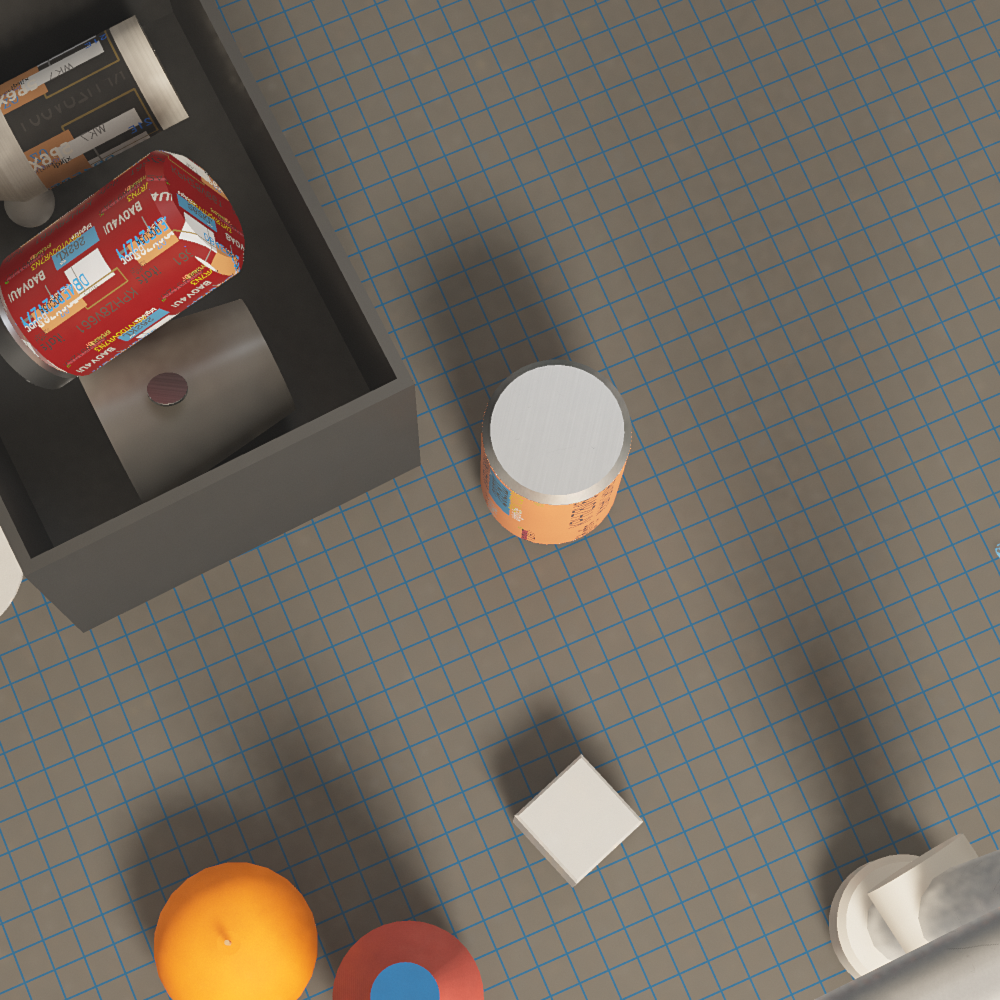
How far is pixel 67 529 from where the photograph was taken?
1.24 meters

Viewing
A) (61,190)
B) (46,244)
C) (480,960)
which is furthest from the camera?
(61,190)

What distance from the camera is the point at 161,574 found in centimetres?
119.8

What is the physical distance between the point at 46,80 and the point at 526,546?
34.9 cm

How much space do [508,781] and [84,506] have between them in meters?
0.27

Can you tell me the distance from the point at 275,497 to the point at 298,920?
20.9 centimetres

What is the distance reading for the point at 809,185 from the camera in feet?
4.25

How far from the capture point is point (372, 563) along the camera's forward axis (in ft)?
4.09

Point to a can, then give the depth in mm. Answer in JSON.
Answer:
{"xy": [553, 450], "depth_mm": 1147}

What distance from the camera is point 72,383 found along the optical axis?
126.0cm

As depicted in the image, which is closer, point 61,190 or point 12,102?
point 12,102

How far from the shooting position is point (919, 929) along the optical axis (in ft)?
3.46

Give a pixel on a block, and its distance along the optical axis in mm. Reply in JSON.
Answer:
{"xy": [577, 820], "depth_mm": 1173}

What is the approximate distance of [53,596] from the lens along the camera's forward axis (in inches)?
44.50

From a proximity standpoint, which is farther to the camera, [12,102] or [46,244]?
[12,102]

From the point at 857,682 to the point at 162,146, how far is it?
47.8cm

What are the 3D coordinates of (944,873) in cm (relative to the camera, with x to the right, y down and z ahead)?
(19.8, 16.6, 103.9)

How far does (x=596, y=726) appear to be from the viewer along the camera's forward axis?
1229 millimetres

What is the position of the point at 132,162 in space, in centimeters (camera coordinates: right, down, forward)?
(-20.2, -18.6, 128.7)
